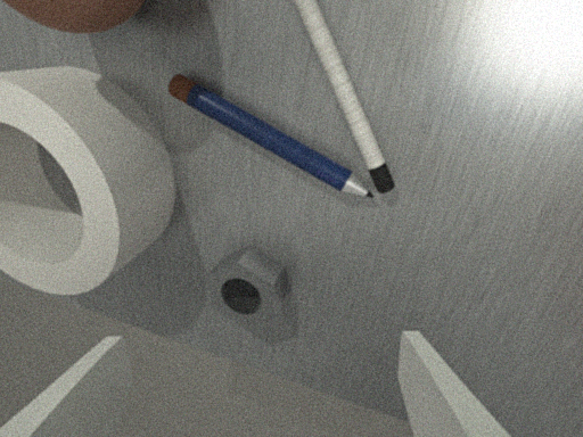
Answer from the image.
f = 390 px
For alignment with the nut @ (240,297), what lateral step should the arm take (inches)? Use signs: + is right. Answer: -0.8
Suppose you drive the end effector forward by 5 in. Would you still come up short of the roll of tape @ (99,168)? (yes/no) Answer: no
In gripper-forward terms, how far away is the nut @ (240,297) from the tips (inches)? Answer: 4.0
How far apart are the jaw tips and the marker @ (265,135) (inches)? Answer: 4.0
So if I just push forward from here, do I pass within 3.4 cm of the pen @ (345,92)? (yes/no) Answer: no
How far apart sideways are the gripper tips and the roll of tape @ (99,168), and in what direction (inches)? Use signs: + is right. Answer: -3.0
